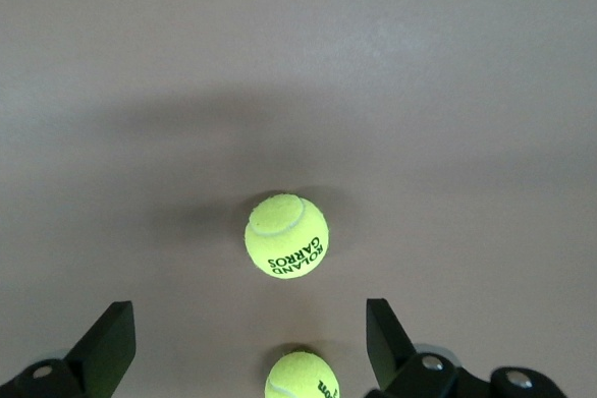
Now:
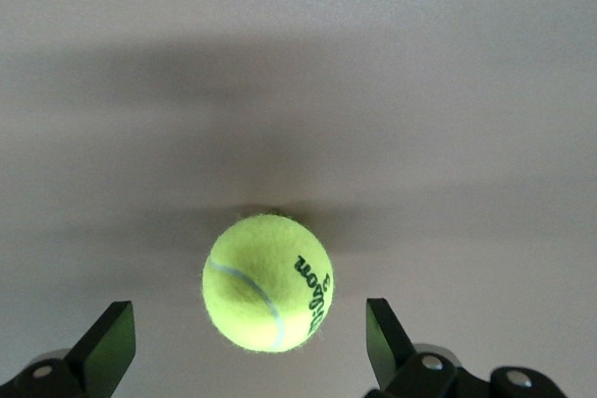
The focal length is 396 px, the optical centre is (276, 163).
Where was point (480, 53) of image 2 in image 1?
[411, 261]
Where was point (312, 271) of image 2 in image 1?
[327, 388]
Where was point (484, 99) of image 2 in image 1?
[417, 284]
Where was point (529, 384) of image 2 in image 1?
on the gripper
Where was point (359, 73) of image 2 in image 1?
[347, 273]
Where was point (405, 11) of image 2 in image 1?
[369, 243]
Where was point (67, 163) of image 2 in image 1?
[182, 323]
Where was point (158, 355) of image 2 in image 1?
out of view
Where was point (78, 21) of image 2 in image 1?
[196, 251]
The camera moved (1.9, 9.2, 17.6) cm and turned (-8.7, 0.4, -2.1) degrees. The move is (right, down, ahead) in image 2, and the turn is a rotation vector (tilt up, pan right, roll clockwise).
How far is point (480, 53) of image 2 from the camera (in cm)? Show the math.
In image 1: (411, 261)
Lens distortion: small
Without the rotation = (411, 261) rotated by (8.7, -0.4, 2.1) degrees = (402, 204)
Disparity in y = 204 − 53 = 151 px
Pixels from centre = 204 − 163 = 41 px
Depth = (focal length × move down − pixels from centre × move ahead) ÷ disparity = (396 × 9.2 − 41 × 17.6) ÷ 151 = (3643.2 − 721.6) ÷ 151 = 2921.6 ÷ 151 = 19.3 cm
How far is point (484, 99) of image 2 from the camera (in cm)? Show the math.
In image 1: (417, 284)
Lens distortion: small
Without the rotation = (417, 284) rotated by (8.7, -0.4, 2.1) degrees = (406, 225)
Disparity in y = 225 − 99 = 126 px
Pixels from centre = 225 − 163 = 62 px
Depth = (focal length × move down − pixels from centre × move ahead) ÷ disparity = (396 × 9.2 − 62 × 17.6) ÷ 126 = (3643.2 − 1091.2) ÷ 126 = 2552 ÷ 126 = 20.3 cm
